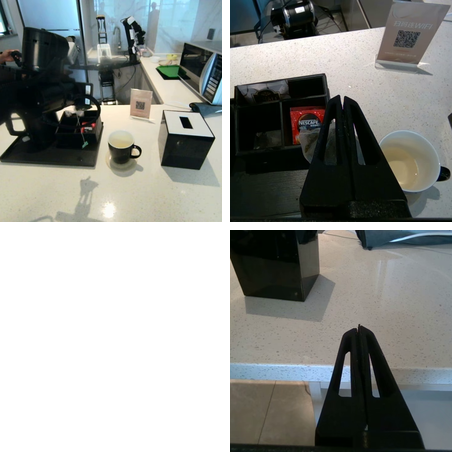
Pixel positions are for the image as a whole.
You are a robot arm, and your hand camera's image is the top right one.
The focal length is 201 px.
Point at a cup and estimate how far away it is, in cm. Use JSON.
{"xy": [409, 160], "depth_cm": 33.7}
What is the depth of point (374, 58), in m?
0.50
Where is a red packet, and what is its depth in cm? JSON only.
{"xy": [307, 123], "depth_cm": 36.1}
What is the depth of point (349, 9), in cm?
148.3
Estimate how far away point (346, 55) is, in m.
0.50
